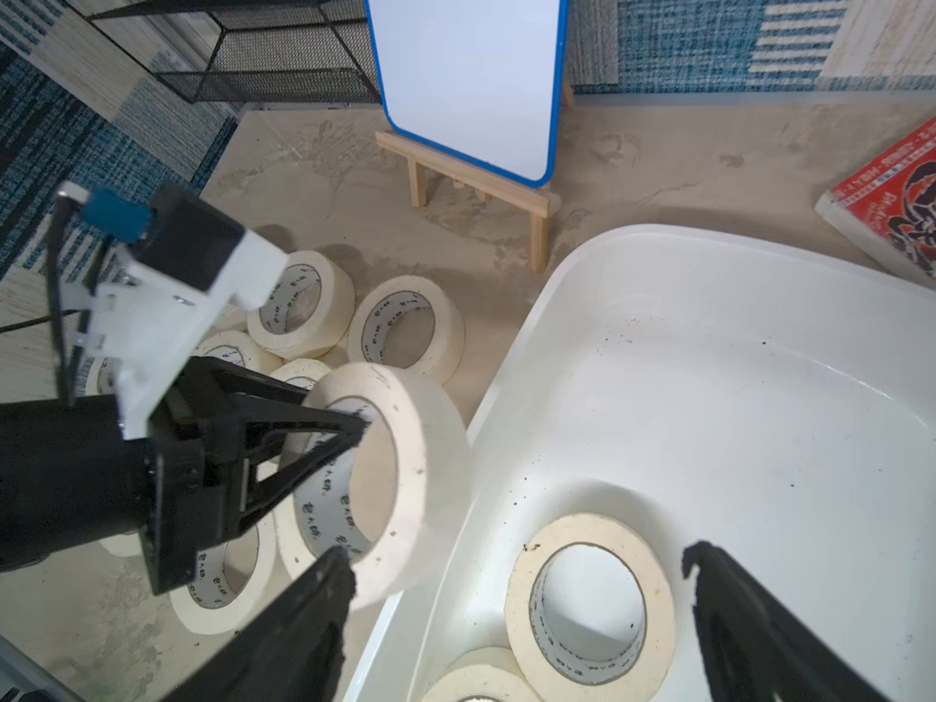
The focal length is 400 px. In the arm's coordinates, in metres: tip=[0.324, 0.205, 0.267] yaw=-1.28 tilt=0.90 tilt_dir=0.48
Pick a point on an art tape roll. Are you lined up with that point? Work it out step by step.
Art tape roll: at (626, 678)
Going straight down, the gripper lands at: (592, 548)
Error right in the image: about 0.018 m
Error up in the image: about -0.073 m
Image right, in the arm's axes = (cos(yaw), sin(yaw)) = (cos(-1.28), sin(-1.28)) = (0.287, -0.958)
Image up, in the arm's axes = (-sin(yaw), cos(yaw)) = (0.958, 0.287)
Move = error right * image right + error up * image up = 0.018 * (0.287, -0.958) + (-0.073) * (0.958, 0.287) = (-0.065, -0.038) m
Goal = tip + move = (0.324, 0.205) + (-0.065, -0.038) = (0.259, 0.167) m
Length of the move = sqrt((-0.065)^2 + (-0.038)^2) = 0.075 m
Lined up (within 0.02 m)? 0.075 >= 0.02, so no
